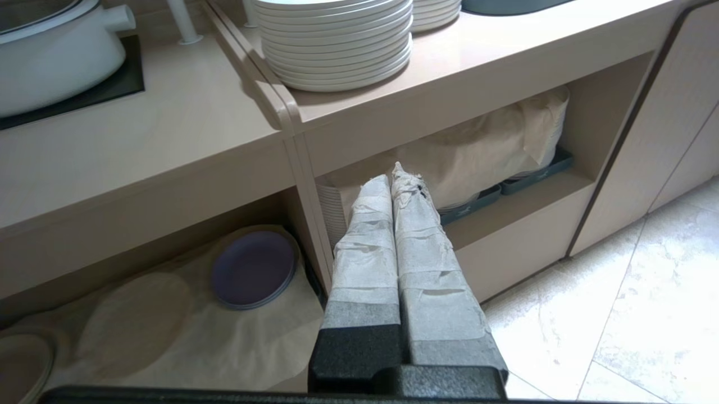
> I need to know: is the purple plate at (253, 268) nearer the camera than pixel (328, 248) is? Yes or no?
No.
> Which one is closer to the lens, pixel (487, 134) or pixel (301, 22), in this image?
Pixel (301, 22).
> Compute the depth of pixel (189, 312) in camera coordinates. No need to be exact.
0.75 m.
> From this vantage point, how far off is pixel (543, 339)? No need to be exact.
1.04 m.
> Estimate depth: pixel (170, 305). No need to be exact.
0.77 m.
> Tell me if pixel (98, 211) is beyond 0.7 m from the camera. Yes or no?
No.
